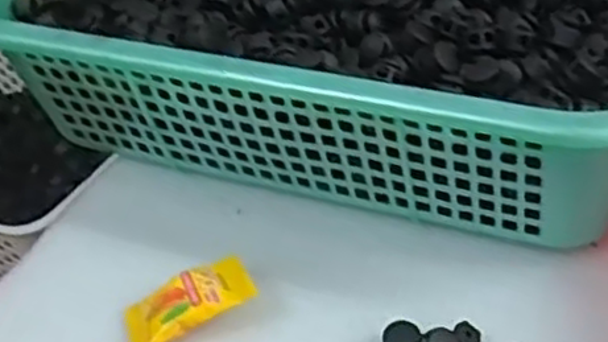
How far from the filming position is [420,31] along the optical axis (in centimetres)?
42.1

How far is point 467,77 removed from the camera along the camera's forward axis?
38.5cm

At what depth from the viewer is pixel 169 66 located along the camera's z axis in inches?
15.97

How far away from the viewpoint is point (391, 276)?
406 mm

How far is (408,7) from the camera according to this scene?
447 mm

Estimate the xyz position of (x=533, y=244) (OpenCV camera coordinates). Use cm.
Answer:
(10.9, 3.5, 39.7)

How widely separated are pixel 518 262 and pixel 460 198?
0.142 feet

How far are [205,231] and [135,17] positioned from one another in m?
0.129

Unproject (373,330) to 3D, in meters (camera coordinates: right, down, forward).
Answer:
(0.032, 0.072, 0.380)

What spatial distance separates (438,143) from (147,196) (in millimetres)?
170

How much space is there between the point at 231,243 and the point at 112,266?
0.059 metres

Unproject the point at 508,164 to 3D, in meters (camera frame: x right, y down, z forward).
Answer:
(0.088, -0.003, 0.358)

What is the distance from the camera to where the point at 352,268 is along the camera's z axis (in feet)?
1.357

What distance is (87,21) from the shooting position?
1.601ft

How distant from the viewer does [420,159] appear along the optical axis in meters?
0.384

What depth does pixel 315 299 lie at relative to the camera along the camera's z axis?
399mm
